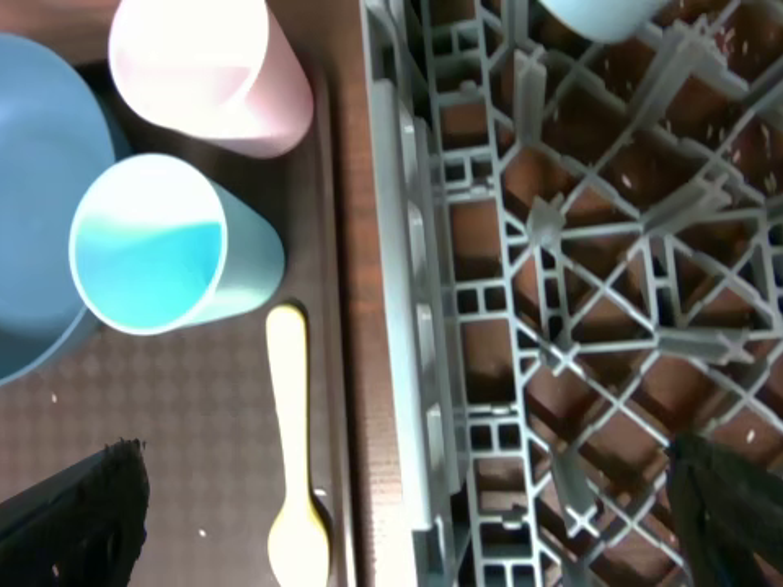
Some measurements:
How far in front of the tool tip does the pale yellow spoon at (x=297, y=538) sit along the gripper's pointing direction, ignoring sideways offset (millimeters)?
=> It's 128 mm.
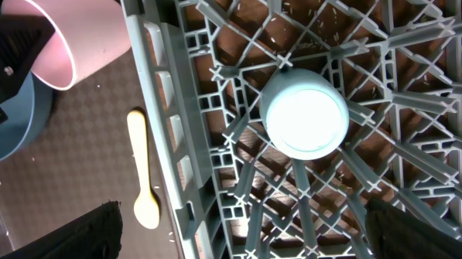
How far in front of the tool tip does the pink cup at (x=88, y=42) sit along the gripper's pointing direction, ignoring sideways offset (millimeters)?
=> It's 160 mm.
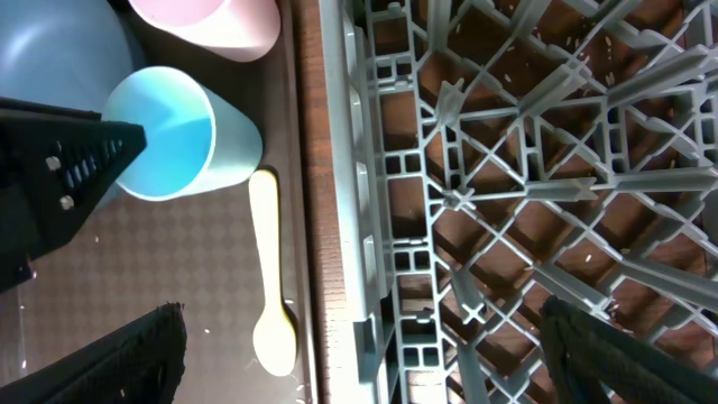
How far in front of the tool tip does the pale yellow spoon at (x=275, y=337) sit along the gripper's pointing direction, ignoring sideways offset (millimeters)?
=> It's 136 mm.
